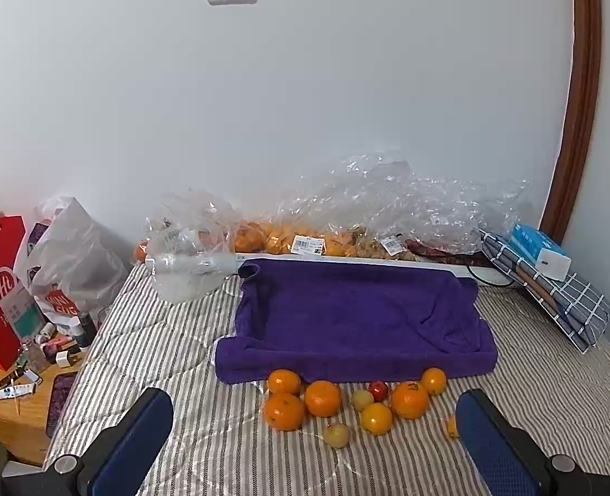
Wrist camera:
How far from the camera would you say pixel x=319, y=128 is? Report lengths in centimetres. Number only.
63.4
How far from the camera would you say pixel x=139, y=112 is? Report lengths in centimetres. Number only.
57.9
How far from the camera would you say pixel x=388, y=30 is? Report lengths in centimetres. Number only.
54.9
